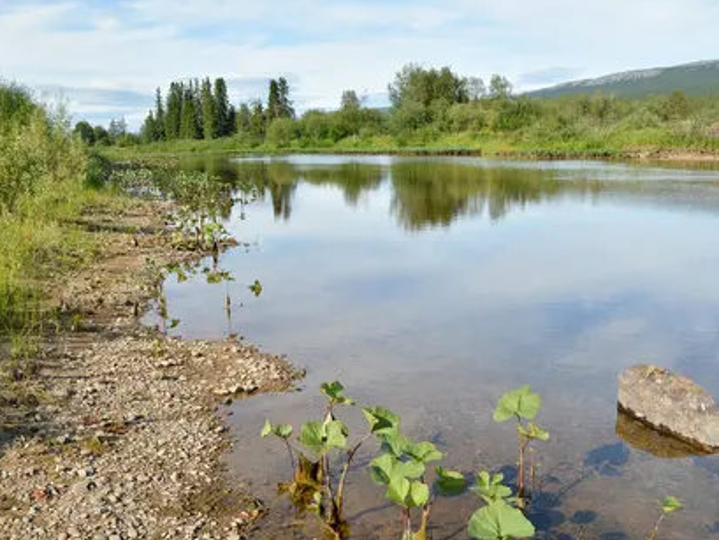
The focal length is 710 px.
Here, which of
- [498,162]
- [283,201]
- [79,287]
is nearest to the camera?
[79,287]

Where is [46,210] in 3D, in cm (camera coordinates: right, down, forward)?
(-799, -153, 1777)

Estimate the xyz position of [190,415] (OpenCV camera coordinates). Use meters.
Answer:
(-1.94, 1.67, 7.98)

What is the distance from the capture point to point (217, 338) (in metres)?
11.3

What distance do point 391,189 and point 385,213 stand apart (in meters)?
10.3

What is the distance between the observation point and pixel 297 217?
28034mm

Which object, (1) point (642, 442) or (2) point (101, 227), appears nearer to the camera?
(1) point (642, 442)

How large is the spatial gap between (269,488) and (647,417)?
4.47 m

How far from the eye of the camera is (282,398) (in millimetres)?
8799

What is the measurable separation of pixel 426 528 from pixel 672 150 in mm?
58577

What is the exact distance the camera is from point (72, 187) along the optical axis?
22.8 meters

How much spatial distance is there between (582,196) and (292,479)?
93.8 feet

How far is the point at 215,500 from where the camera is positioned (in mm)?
6253

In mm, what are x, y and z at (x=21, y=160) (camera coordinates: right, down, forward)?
(-8272, -2670, 17078)

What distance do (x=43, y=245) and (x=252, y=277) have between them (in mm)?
4660

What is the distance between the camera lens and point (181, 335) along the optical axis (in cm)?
1141

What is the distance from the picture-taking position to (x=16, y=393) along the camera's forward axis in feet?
26.0

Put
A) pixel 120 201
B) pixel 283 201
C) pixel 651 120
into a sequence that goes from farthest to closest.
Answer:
pixel 651 120 → pixel 283 201 → pixel 120 201

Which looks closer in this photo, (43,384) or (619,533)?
(619,533)

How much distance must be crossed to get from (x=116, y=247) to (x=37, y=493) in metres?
13.3

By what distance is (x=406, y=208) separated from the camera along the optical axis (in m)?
29.9

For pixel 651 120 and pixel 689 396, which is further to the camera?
pixel 651 120

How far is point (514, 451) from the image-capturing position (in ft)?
24.6
